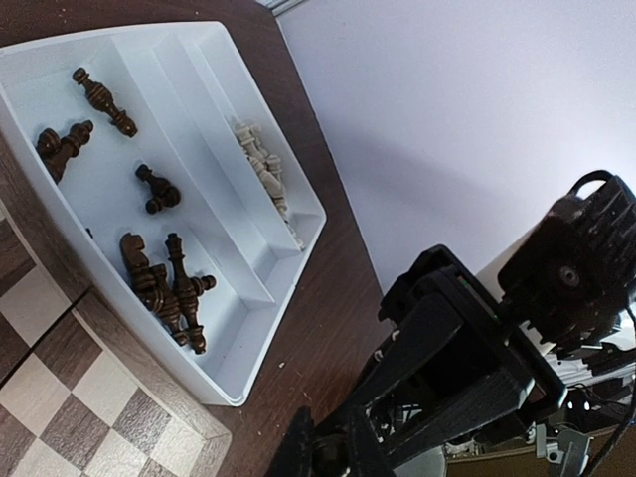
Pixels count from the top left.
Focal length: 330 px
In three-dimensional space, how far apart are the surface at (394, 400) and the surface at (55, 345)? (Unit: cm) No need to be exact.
It's about 52 centimeters.

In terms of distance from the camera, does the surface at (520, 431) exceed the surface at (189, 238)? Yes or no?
no

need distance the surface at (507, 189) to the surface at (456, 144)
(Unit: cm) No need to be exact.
~13 centimeters

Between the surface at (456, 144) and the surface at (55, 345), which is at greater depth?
The surface at (456, 144), by depth.

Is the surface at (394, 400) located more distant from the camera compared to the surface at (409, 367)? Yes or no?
yes

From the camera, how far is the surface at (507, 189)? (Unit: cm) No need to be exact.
Depth: 57 centimeters.

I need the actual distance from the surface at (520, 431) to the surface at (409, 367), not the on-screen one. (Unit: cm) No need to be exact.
7 centimeters

